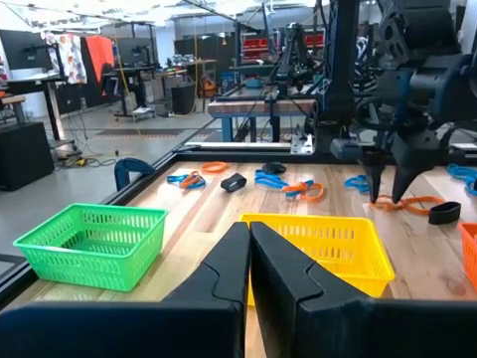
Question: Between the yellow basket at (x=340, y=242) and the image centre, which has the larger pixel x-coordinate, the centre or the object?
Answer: the object

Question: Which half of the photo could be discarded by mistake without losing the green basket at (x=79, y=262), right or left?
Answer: right

